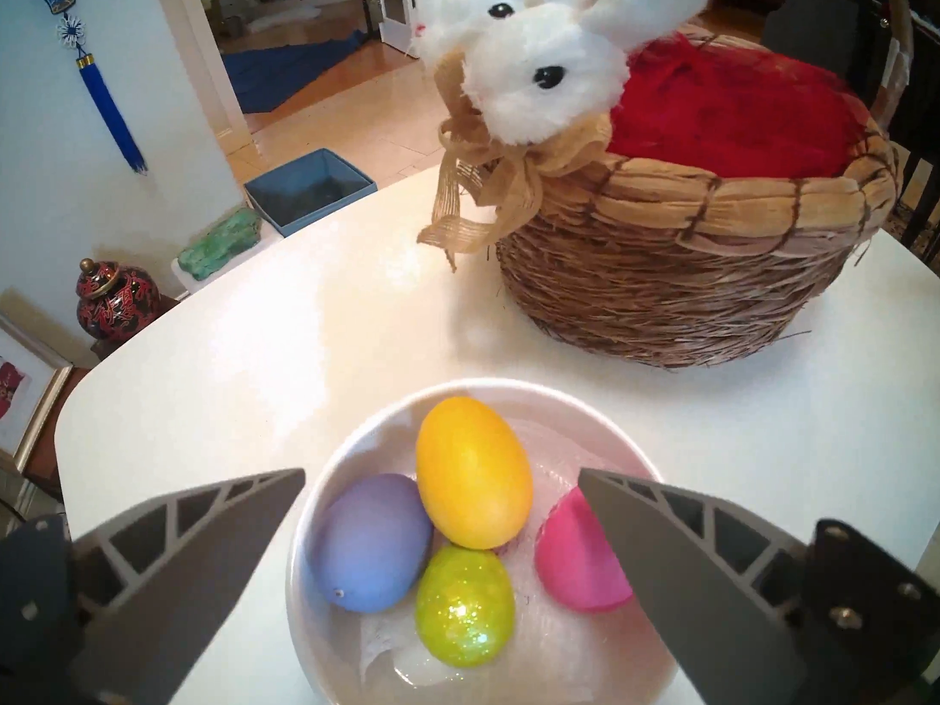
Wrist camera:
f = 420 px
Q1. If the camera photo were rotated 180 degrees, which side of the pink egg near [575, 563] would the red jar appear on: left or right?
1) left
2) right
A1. 2) right

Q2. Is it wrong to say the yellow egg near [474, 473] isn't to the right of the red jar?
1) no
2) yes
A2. 2) yes

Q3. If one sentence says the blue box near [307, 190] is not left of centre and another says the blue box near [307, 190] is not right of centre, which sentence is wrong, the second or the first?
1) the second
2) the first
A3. 2) the first

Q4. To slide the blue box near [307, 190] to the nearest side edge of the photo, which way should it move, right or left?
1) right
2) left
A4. 2) left

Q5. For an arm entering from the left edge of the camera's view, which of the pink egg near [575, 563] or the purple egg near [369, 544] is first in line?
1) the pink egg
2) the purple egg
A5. 2) the purple egg

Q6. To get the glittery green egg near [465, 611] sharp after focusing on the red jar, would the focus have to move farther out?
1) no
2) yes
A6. 1) no

